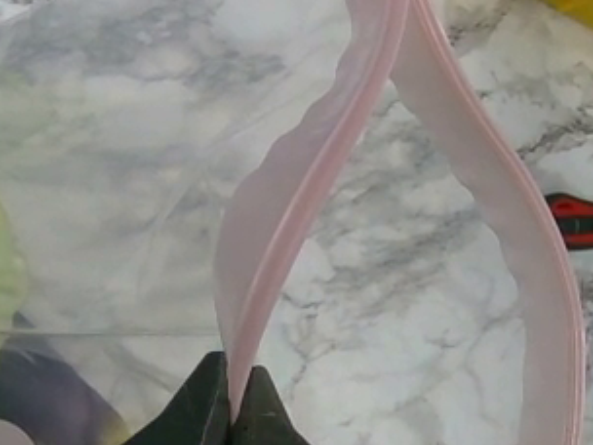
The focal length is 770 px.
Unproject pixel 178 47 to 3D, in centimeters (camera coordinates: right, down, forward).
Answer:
(-6.7, -9.7, 43.5)

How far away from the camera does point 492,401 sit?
0.526m

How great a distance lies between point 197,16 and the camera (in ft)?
1.451

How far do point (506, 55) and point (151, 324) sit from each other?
31.4 centimetres

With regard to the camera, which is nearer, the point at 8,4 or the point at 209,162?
the point at 8,4

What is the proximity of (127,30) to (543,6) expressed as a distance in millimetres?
311

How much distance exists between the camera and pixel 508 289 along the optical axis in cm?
53.8

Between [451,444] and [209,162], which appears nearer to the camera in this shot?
[209,162]

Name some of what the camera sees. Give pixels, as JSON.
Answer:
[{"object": "pink zipper strip", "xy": [309, 161]}]

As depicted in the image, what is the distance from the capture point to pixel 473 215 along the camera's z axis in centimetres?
52.7

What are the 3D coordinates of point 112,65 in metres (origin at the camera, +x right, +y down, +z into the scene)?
(-0.100, -0.084, 0.416)

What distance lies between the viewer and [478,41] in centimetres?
53.9

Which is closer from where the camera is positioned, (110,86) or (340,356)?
(110,86)

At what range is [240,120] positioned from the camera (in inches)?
17.74

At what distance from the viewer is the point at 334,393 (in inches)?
18.41

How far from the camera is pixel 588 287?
575mm

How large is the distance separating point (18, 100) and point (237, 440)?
0.335 metres
